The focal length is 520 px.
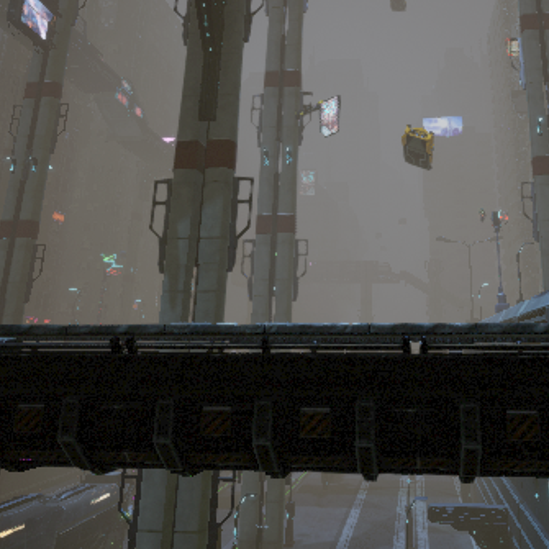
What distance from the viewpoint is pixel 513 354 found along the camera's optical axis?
6.52m

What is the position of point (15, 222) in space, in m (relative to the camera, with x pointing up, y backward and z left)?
(3.41, -33.63, 14.70)

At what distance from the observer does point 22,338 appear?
13132 mm

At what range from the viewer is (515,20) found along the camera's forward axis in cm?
7005

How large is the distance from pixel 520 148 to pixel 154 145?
50.2 metres

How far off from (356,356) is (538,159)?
24454mm

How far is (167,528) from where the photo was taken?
18.1m

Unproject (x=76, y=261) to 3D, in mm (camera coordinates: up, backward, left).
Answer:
(2727, -83408, 27999)

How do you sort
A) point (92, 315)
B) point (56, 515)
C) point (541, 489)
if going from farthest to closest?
point (92, 315) > point (56, 515) > point (541, 489)

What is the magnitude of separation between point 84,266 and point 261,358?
3164 inches

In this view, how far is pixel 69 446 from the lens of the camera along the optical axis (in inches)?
315

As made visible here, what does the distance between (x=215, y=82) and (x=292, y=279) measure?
12.7 metres

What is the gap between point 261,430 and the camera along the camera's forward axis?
285 inches

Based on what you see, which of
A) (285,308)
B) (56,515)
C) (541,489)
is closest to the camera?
(541,489)

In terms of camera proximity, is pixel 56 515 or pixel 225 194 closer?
pixel 225 194

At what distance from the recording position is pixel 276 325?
255 inches

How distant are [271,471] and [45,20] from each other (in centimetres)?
3503

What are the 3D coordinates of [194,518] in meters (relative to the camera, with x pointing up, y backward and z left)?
(-7.16, -17.53, 2.17)

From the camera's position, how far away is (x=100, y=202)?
83.9 metres

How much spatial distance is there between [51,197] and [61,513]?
153 ft

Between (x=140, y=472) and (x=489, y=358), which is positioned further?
(x=140, y=472)

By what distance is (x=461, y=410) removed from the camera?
6591 mm

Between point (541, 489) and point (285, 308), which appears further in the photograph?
point (285, 308)
